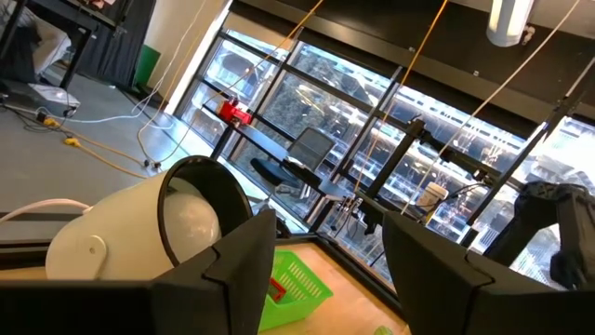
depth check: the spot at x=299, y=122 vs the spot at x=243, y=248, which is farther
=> Between the spot at x=243, y=248 and the spot at x=299, y=122, the one that lies farther from the camera is the spot at x=299, y=122.
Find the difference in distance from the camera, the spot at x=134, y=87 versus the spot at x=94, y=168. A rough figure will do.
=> How much farther the spot at x=134, y=87 is than the spot at x=94, y=168 from the camera: 249 cm.
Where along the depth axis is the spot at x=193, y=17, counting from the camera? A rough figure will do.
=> From the lens, the spot at x=193, y=17 is about 465 cm away.
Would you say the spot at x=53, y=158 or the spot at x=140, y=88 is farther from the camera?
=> When the spot at x=53, y=158 and the spot at x=140, y=88 are compared by camera distance, the farther is the spot at x=140, y=88.
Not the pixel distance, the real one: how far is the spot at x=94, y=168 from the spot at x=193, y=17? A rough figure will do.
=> The distance separating the spot at x=94, y=168 and the spot at x=193, y=17 is roughly 333 cm.
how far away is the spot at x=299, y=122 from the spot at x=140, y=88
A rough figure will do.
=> Measured in 3D, the distance from the spot at x=140, y=88 to the spot at x=299, y=122 is 280 cm.
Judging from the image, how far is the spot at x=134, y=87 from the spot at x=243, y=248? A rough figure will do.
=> The straight-line distance between the spot at x=134, y=87 and the spot at x=243, y=248 is 558 cm.
